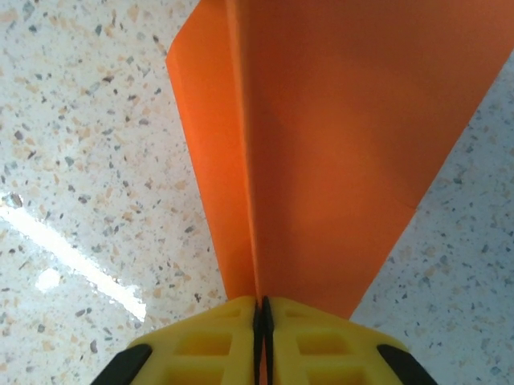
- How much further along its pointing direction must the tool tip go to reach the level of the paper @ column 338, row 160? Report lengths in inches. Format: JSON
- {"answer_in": 1.2}
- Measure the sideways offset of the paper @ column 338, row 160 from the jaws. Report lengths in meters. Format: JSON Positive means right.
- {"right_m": 0.025}
